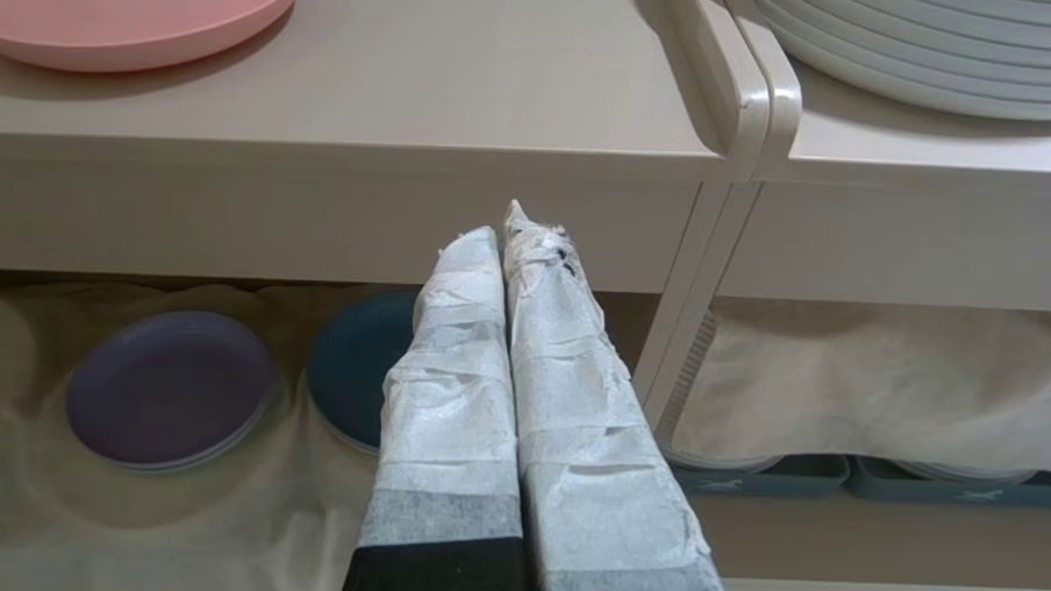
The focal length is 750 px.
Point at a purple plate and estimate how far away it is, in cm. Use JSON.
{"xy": [172, 389], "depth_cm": 74.7}
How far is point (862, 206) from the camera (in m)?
0.367
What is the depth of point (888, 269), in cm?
40.4
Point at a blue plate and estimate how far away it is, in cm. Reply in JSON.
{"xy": [355, 367], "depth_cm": 75.2}
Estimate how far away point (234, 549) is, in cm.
65.9
